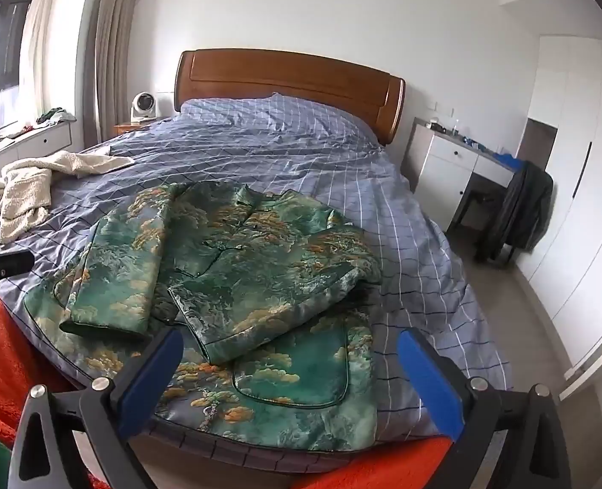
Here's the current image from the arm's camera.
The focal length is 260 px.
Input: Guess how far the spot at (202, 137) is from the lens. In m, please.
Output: 1.18 metres
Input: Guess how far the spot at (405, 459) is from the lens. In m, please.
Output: 0.24 metres
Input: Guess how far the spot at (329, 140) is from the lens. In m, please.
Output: 1.44 metres
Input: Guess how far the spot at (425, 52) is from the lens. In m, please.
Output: 1.50 metres
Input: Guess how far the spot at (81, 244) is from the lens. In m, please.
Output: 0.41 metres
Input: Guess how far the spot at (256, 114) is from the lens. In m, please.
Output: 1.54 metres
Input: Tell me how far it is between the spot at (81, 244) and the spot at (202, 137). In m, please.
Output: 0.93 metres
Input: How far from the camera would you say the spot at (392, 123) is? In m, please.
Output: 1.77 metres
